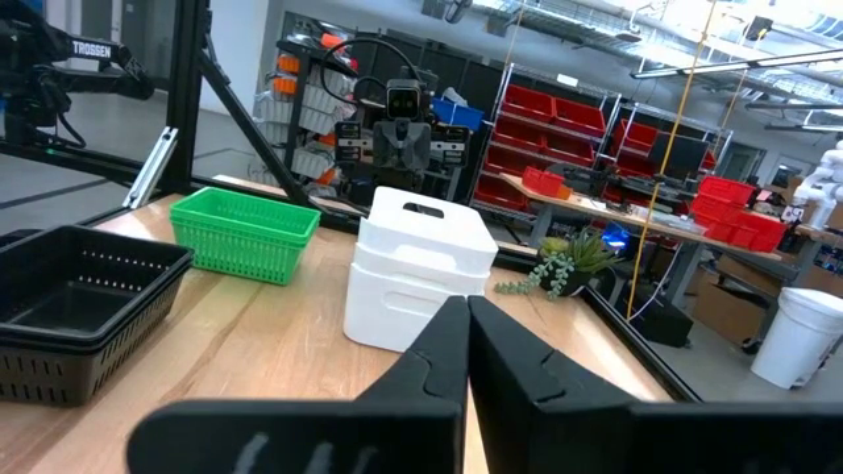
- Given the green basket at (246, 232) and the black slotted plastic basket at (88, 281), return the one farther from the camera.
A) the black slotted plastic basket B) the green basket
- B
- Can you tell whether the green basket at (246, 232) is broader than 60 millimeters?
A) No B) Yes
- B
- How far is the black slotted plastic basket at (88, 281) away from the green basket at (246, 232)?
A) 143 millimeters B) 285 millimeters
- A
